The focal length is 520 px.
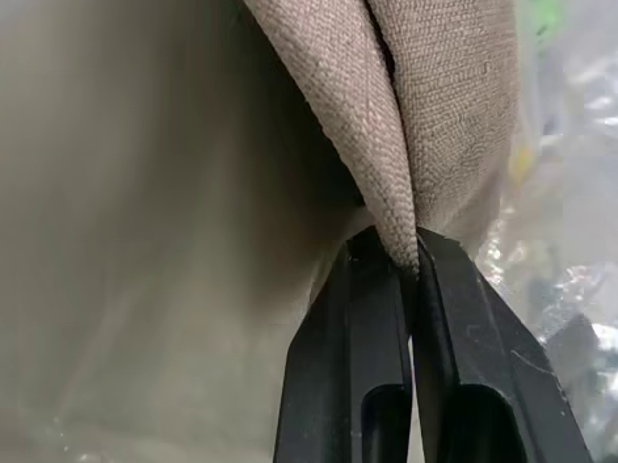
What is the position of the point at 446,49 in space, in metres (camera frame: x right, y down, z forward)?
(0.023, -0.030, 0.083)

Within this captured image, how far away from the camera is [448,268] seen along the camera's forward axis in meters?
0.076

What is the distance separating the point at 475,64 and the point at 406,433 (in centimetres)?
6.3

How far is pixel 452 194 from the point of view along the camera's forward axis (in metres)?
0.097

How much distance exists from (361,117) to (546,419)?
44mm

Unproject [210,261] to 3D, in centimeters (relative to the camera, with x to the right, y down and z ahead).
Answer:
(-1.9, 0.6, 10.3)

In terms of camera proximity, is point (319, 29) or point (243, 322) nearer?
point (319, 29)

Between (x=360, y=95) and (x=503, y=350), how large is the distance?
3.9 centimetres

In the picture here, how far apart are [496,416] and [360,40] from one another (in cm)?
5.3

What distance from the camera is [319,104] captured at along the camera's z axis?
68mm

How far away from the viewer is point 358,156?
7.1cm

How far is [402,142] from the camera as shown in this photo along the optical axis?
3.09 inches

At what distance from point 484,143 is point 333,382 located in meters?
0.060

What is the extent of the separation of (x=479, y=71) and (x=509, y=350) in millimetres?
51

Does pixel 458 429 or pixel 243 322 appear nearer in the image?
pixel 458 429

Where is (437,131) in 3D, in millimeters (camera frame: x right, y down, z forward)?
(22, -17, 86)

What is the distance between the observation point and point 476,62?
0.293 ft

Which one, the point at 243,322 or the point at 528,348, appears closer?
the point at 528,348

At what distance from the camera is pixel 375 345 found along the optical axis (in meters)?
0.066

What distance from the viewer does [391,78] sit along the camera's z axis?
0.078m

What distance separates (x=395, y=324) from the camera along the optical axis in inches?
2.69
